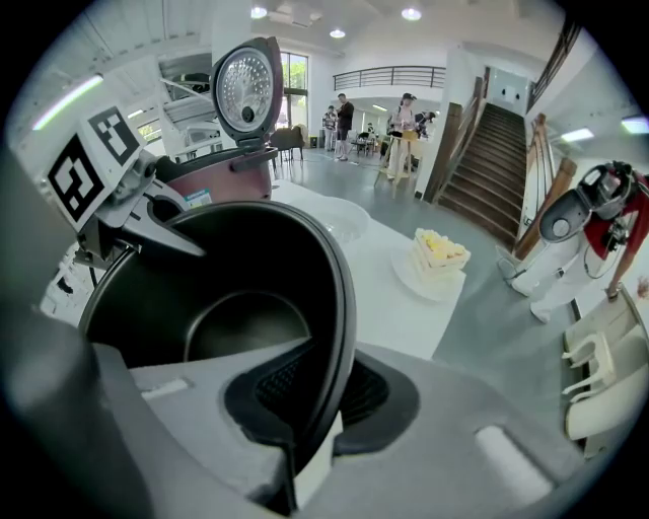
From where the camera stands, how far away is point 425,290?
236mm

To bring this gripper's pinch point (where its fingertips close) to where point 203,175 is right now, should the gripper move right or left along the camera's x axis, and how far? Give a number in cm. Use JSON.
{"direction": "left", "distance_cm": 19.4}

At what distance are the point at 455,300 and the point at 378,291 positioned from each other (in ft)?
0.487

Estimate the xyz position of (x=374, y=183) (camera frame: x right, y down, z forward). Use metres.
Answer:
(0.736, -1.158, 2.128)

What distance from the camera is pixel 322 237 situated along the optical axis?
123 mm

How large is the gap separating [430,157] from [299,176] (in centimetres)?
208.5

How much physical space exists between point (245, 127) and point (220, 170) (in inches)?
9.02

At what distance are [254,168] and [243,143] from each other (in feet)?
0.562

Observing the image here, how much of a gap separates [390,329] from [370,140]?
529.0 centimetres

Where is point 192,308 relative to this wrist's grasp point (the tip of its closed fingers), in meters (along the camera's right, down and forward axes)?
(-0.167, 0.010, 0.049)

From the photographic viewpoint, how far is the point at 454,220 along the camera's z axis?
1.494m

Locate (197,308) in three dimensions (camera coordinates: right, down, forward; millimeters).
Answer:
(-168, 64, 159)

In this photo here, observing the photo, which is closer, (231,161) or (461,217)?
(231,161)

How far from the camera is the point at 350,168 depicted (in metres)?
2.791

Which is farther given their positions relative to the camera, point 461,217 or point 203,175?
point 461,217

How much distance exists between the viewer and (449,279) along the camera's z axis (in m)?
0.250

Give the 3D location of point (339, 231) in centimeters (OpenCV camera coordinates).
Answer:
(3.1, -6.9, 36.5)

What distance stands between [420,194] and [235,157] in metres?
2.193

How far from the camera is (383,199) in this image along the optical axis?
72.15 inches

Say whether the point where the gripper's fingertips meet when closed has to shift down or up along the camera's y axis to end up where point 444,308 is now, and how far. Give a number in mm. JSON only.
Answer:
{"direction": "down", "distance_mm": 31}

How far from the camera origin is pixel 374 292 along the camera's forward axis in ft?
0.821

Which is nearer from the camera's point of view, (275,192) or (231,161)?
(231,161)

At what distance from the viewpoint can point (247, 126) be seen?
11.94 inches

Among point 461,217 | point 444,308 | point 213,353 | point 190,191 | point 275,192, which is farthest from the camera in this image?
point 461,217

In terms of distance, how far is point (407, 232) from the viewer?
4.477ft

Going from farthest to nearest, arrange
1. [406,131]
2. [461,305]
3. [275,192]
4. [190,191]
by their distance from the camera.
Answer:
[406,131], [461,305], [275,192], [190,191]

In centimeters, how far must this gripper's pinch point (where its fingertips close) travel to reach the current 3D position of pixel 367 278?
18.5
